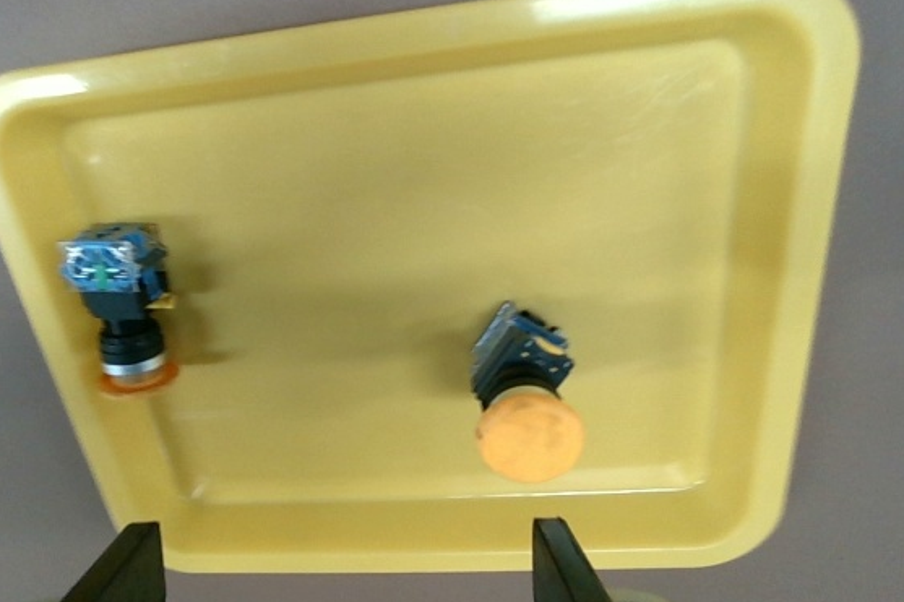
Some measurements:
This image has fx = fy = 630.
Before I do anything, I need to know how wide the yellow tray is. Report lengths in cm.
=> 33.2 cm
Find the depth of the yellow tray. Report lengths in cm.
=> 25.4 cm
